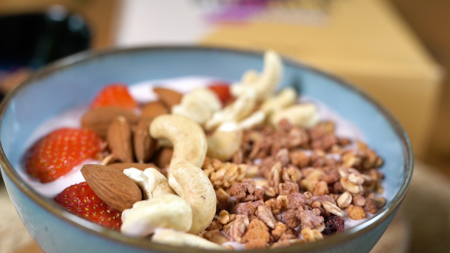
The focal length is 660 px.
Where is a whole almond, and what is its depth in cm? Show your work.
Pixel: (112, 186)
Edge pixels: (81, 167), (136, 201)
Size in pixels = √((136 - 81)² + (201 - 167)²) = 65 px
Actual size ≈ 2.1 cm
Distance = focal length · actual size / size in pixels = 660 · 2.1 / 65 = 21.3 cm
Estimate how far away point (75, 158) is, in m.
0.243
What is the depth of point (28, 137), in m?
0.258
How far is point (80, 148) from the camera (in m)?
0.247
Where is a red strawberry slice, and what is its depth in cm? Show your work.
Pixel: (60, 152)
Edge pixels: (26, 170), (97, 134)
Size in pixels = √((97 - 26)² + (170 - 134)²) = 80 px
Actual size ≈ 3.0 cm
Distance = focal length · actual size / size in pixels = 660 · 3.0 / 80 = 24.8 cm
